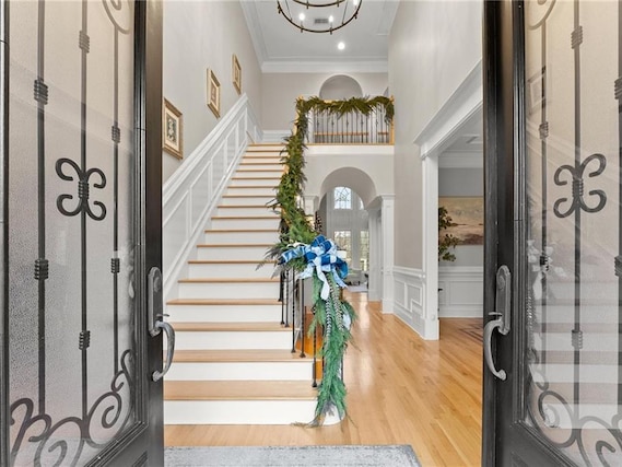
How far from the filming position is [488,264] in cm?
129

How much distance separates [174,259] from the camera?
389 cm

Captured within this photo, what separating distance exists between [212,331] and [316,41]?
822 cm

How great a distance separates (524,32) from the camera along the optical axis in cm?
117

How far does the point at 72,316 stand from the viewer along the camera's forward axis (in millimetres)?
1010

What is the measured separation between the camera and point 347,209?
15416 millimetres

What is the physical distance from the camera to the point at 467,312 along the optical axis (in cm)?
717

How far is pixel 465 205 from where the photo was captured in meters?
7.31

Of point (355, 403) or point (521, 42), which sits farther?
point (355, 403)

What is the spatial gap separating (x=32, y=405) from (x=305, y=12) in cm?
882

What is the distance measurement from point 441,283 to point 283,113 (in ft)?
20.1

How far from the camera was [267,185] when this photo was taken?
605 cm

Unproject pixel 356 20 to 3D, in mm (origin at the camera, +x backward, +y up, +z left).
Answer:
(-8415, 4661, -1010)

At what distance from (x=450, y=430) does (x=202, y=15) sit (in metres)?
5.48

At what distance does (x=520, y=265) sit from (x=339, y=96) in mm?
10952

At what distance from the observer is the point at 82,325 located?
105cm

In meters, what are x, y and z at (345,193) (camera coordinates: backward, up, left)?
(-15.46, 1.62, -1.41)

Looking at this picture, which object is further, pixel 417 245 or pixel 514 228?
pixel 417 245

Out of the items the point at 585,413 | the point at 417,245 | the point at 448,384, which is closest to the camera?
the point at 585,413

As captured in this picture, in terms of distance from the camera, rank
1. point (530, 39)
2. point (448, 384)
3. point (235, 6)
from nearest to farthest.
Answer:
point (530, 39)
point (448, 384)
point (235, 6)

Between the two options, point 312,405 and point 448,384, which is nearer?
point 312,405

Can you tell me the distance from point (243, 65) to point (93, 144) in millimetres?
7584

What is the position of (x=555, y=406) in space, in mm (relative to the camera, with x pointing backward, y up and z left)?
(-1047, -474, -672)
